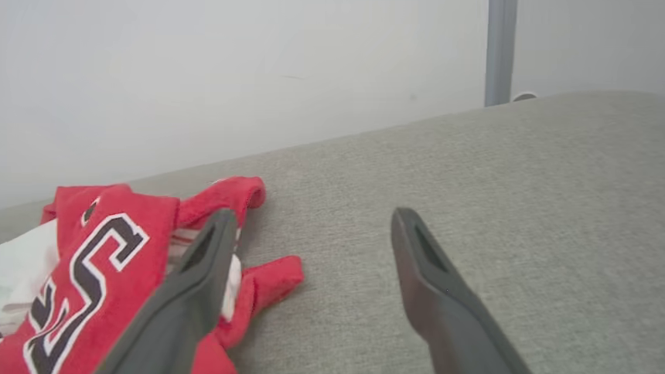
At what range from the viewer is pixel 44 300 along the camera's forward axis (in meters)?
0.153

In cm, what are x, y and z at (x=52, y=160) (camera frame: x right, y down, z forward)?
(-37.0, -3.4, 47.0)

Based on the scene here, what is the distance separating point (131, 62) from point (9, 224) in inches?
8.43

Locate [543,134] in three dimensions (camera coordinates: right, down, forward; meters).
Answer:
(0.160, -0.040, 0.297)

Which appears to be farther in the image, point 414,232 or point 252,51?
point 252,51

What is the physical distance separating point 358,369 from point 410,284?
0.106 metres

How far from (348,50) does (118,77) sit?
27.7cm

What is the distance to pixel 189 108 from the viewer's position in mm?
457

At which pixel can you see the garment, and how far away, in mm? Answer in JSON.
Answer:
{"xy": [103, 269], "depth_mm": 148}

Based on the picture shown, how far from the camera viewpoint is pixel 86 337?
0.441ft

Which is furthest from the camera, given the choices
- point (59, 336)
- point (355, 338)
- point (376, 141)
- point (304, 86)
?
point (304, 86)

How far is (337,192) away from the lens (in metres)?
0.276

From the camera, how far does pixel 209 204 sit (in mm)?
194

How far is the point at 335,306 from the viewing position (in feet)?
0.658

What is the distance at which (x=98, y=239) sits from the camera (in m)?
0.155

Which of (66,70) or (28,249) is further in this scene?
(66,70)

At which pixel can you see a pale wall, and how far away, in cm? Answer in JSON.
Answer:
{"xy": [118, 14], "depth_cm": 38.6}

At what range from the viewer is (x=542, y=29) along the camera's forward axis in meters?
0.500

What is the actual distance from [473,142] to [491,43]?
0.263 m
